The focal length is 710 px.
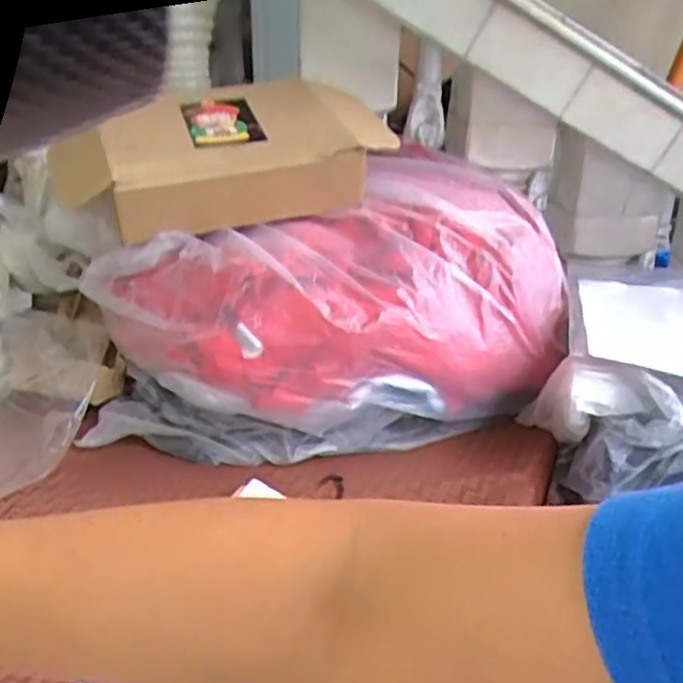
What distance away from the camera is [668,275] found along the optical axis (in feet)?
3.035

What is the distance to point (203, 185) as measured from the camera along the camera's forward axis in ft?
2.374

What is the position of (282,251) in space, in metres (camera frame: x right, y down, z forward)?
(-0.061, -0.092, 0.719)

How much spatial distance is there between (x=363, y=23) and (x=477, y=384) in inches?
18.89

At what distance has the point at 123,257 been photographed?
0.738 m

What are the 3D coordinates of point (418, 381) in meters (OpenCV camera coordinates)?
(0.078, 0.041, 0.719)

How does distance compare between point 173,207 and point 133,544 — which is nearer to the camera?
point 133,544

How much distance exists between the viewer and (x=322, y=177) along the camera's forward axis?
749 millimetres

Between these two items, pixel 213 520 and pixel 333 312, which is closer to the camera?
pixel 213 520

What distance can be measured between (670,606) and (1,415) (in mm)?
774

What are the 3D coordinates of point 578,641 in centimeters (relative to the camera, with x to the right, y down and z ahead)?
(6.6, 8.4, 19.8)

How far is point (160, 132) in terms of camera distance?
29.73 inches

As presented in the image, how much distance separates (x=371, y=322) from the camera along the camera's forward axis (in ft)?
2.179

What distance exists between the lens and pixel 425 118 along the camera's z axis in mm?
2227

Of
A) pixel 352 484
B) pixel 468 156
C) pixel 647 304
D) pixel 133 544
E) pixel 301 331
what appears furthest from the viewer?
pixel 468 156

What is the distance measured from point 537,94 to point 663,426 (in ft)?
1.809

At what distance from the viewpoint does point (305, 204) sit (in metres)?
0.774

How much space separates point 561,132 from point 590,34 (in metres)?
0.175

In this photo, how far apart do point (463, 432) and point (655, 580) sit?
613 mm

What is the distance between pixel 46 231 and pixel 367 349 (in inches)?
16.65

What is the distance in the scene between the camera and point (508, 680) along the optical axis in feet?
0.696

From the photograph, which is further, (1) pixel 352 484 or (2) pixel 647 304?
(2) pixel 647 304

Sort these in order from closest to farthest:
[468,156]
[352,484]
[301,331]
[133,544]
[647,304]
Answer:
[133,544], [301,331], [352,484], [647,304], [468,156]
